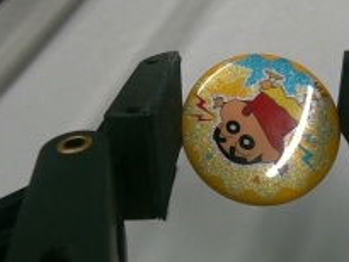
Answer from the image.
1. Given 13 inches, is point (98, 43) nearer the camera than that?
Yes
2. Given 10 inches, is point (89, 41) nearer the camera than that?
Yes
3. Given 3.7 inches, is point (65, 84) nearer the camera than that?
No
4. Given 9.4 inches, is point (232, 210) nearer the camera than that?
Yes
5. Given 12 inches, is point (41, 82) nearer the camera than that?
Yes
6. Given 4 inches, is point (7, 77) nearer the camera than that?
No
